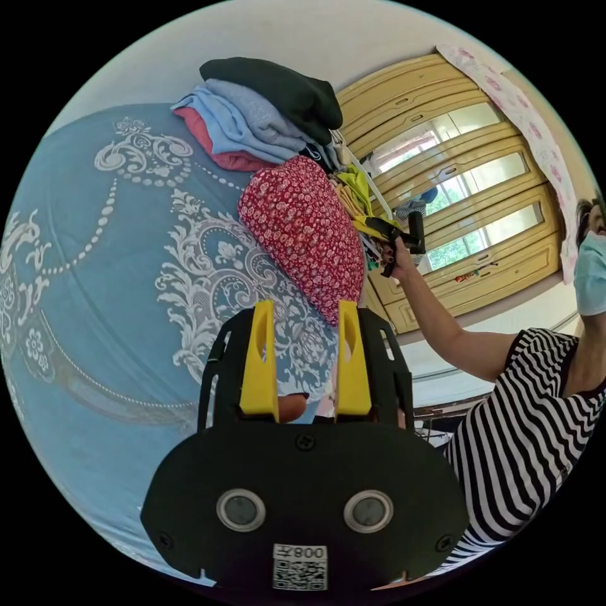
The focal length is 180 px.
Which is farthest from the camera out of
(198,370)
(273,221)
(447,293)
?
(447,293)

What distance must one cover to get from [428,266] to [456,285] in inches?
10.68

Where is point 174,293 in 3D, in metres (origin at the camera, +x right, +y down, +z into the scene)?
(-0.170, -0.020, 0.191)

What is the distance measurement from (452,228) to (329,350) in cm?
119.6

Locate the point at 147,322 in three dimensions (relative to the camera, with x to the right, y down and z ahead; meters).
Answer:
(-0.187, 0.016, 0.157)

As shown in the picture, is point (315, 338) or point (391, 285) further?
point (391, 285)

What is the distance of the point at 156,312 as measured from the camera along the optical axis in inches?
6.63

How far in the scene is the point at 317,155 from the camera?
0.51 metres

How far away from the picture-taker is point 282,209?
269mm

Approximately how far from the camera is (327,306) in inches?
13.99

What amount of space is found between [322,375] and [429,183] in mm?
1215

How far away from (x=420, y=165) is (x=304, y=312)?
45.33 inches

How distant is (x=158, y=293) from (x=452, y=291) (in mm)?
1621

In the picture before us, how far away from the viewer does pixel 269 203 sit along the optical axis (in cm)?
25.9

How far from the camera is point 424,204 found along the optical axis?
871 mm

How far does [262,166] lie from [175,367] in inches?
20.52

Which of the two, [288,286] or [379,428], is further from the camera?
[288,286]

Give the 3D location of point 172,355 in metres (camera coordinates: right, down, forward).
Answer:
(-0.159, 0.055, 0.170)

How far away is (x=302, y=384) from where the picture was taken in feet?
0.89

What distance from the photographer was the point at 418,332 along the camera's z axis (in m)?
1.44

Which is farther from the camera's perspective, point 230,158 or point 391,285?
point 391,285

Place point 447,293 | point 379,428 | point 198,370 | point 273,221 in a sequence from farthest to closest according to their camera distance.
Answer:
point 447,293 → point 273,221 → point 198,370 → point 379,428

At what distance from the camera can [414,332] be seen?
4.854 ft
